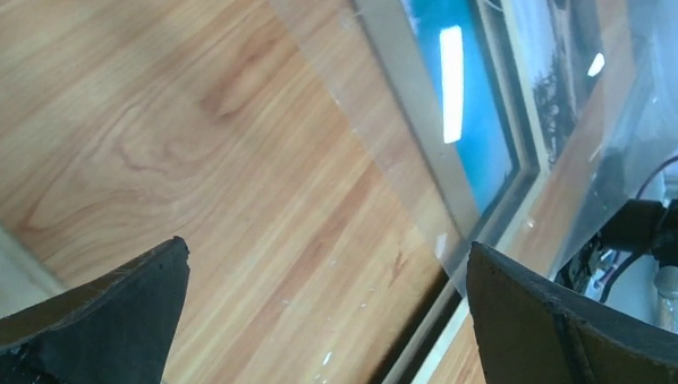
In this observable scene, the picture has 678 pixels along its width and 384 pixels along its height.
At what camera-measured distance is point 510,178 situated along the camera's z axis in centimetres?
40.9

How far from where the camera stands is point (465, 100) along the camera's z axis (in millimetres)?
345

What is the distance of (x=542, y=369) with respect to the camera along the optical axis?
0.097 metres

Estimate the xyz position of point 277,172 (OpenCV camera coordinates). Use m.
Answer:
(-0.030, -0.009, 0.236)

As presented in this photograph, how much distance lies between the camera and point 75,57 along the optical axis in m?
0.166

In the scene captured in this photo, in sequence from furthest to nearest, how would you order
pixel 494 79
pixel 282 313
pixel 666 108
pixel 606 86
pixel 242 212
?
pixel 666 108, pixel 606 86, pixel 494 79, pixel 282 313, pixel 242 212

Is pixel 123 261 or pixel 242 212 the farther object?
pixel 242 212

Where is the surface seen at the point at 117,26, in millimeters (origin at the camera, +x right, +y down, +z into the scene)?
(-80, -60, 175)

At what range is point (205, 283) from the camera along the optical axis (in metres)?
0.213

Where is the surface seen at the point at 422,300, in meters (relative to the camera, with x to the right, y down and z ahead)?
(0.057, 0.075, 0.339)

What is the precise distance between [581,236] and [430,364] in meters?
0.310

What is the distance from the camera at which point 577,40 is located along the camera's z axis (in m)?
0.491

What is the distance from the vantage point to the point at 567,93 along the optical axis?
48.6 centimetres

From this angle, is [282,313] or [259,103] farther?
[282,313]

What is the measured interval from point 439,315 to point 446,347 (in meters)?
0.024

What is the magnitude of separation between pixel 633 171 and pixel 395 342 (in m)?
0.539

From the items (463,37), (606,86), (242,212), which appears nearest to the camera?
(242,212)

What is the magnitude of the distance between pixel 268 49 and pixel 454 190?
7.07 inches

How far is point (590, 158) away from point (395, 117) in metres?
0.360

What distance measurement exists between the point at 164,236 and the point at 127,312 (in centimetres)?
9.8

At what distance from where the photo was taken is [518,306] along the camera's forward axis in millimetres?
109

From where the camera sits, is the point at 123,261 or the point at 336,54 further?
the point at 336,54

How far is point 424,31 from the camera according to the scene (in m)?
0.302
